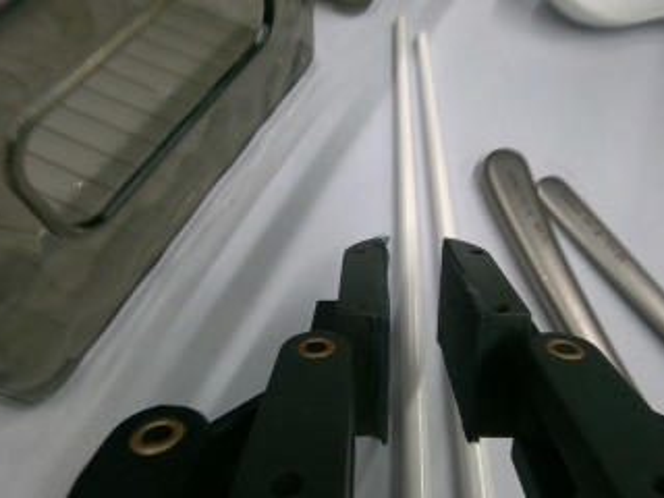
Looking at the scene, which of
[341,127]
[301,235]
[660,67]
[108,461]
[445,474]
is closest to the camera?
[108,461]

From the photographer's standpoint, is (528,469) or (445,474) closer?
(528,469)

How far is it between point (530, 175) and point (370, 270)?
0.289 feet

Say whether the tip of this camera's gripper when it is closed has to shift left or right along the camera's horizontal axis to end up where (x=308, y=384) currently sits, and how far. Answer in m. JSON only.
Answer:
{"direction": "left", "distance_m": 0.023}

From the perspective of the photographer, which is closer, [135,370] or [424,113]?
[135,370]

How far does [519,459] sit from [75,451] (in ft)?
0.330

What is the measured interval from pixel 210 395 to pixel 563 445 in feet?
0.289

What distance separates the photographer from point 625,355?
0.124 meters

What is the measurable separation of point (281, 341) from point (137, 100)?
10.3cm

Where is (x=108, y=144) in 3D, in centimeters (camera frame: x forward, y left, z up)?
(15.6, 7.3, 3.5)

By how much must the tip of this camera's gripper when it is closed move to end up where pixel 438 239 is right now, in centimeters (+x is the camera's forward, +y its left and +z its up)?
(2.8, -1.4, 1.0)

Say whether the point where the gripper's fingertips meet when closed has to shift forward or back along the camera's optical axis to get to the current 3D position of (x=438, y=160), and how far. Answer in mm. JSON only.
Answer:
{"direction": "forward", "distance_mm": 42}

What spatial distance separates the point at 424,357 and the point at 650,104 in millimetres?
155

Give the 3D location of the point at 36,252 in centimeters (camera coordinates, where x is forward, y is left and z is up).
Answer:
(9.2, 5.7, -0.1)

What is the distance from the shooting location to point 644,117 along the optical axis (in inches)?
6.70

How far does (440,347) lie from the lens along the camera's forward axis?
9.7 centimetres

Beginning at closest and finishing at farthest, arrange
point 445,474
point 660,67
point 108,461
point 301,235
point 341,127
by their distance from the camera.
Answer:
point 108,461
point 445,474
point 301,235
point 341,127
point 660,67

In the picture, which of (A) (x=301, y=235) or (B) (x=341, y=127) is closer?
(A) (x=301, y=235)

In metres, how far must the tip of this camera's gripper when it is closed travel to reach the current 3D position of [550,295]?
0.048

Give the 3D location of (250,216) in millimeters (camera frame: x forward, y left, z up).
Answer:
(143, 25, 10)

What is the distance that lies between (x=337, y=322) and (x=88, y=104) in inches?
5.33

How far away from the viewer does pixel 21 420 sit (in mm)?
115

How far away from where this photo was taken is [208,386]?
0.119m

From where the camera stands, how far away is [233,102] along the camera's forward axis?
0.443 feet

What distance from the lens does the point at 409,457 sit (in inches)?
4.38

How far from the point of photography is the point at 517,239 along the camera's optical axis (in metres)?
0.136

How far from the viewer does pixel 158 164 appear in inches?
4.57
